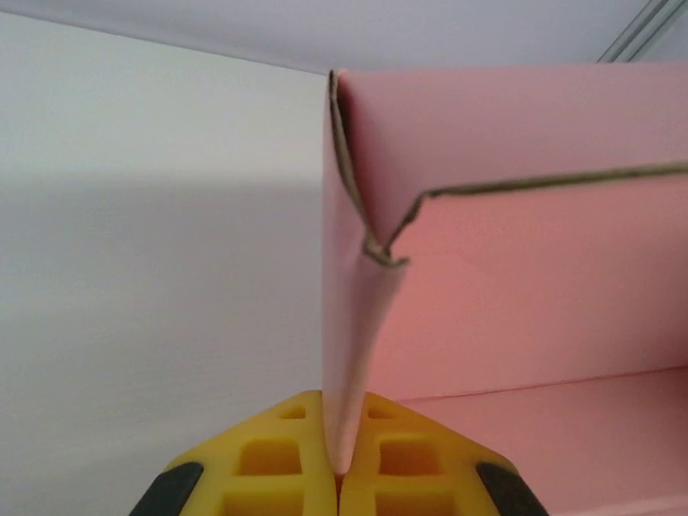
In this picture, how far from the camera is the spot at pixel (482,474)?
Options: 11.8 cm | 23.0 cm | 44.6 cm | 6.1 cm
6.1 cm
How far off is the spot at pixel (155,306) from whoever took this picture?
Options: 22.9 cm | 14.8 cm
22.9 cm
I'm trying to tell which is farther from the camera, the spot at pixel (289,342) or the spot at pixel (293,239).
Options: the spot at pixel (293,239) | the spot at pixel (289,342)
the spot at pixel (293,239)
